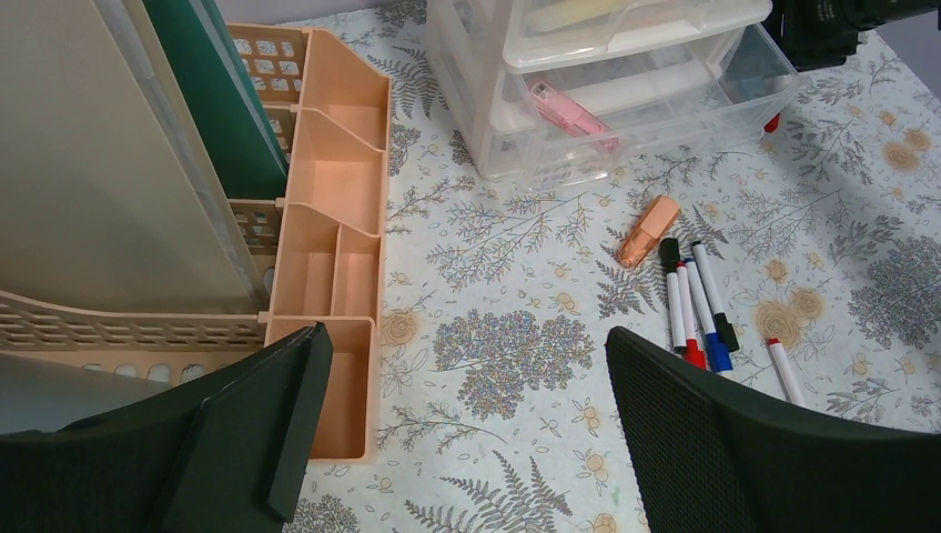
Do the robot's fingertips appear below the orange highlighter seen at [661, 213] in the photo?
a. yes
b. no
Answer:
a. yes
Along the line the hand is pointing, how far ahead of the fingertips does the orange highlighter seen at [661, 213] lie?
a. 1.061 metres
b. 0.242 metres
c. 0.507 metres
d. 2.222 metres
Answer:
b. 0.242 metres
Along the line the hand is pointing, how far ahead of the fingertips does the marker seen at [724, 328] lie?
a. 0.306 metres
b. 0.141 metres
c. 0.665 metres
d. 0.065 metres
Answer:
b. 0.141 metres
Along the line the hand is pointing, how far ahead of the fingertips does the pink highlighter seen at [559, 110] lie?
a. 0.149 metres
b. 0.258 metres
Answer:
b. 0.258 metres
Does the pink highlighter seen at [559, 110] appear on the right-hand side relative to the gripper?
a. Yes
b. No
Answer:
a. Yes
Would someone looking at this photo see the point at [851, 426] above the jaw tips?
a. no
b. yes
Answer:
a. no
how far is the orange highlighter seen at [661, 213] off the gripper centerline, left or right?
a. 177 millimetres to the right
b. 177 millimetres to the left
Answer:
a. 177 millimetres to the right
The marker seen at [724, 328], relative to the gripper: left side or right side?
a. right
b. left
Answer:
a. right
